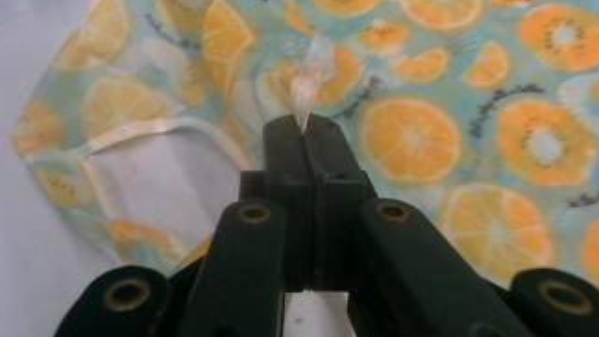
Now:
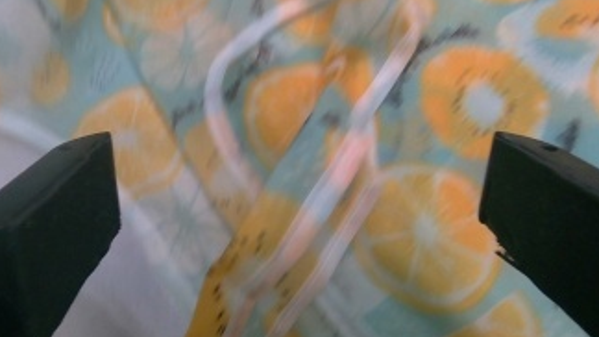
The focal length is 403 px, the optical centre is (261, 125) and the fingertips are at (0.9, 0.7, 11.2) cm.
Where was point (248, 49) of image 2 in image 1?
[360, 79]
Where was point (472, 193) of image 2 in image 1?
[533, 209]
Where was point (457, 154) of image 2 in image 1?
[523, 179]
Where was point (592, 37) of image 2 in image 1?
out of view
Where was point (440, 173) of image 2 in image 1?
[509, 191]
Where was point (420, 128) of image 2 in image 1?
[494, 156]
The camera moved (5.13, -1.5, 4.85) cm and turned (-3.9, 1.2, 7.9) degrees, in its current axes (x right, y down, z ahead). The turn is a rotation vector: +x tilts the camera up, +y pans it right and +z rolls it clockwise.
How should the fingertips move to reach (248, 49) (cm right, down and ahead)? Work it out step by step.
Match in image 1: (360, 79)
Lens distortion: small
Corrected for the turn = (360, 79) rotated by (3.9, -1.2, -7.9) degrees = (343, 39)
Parallax in x = 343 - 248 = 95 px
Pixels from centre = 343 - 261 = 82 px
Depth = (focal length * move right - pixels from centre * move ahead) / parallax = (403 * 5.13 - 82 * 4.85) / 95 = (2067.39 - 397.7) / 95 = 1669.69 / 95 = 17.6 cm
Right of the camera = (x - centre x) * depth / focal length = (248 - 261) * 17.6 / 403 = -0.6 cm
Down from the camera = (y - centre y) * depth / focal length = (49 - 125) * 17.6 / 403 = -3.3 cm
From the fingertips = (right, down, depth) - fingertips = (-0.6, -3.3, 17.6) - (0.9, 0.7, 11.2) = (-1.5, -4.0, 6.4) cm
Between the fingers? no
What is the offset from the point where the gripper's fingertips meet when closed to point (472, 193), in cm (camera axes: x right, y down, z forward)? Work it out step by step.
Match in image 1: (533, 209)
Lens distortion: small
Corrected for the turn = (533, 209) rotated by (3.9, -1.2, -7.9) degrees = (526, 143)
Parallax in x = 526 - 472 = 54 px
Pixels from centre = 526 - 261 = 265 px
Depth = (focal length * move right - pixels from centre * move ahead) / parallax = (403 * 5.13 - 265 * 4.85) / 54 = (2067.39 - 1285.25) / 54 = 782.14 / 54 = 14.5 cm
Right of the camera = (x - centre x) * depth / focal length = (472 - 261) * 14.5 / 403 = 7.6 cm
Down from the camera = (y - centre y) * depth / focal length = (193 - 125) * 14.5 / 403 = 2.4 cm
From the fingertips = (right, down, depth) - fingertips = (7.6, 2.4, 14.5) - (0.9, 0.7, 11.2) = (6.7, 1.7, 3.3) cm
Between the fingers? no
